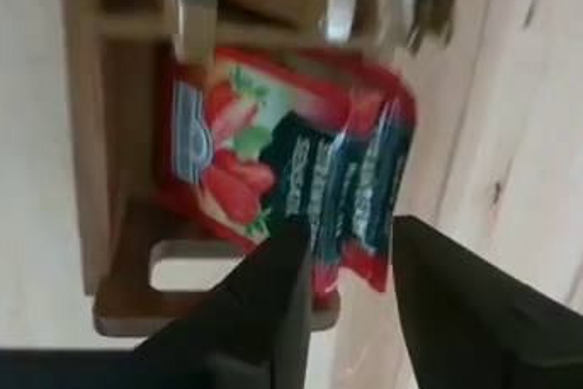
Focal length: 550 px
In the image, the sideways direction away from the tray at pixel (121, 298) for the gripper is right.
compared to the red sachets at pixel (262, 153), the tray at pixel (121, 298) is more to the left in this shot.
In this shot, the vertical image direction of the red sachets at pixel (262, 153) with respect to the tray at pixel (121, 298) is up.
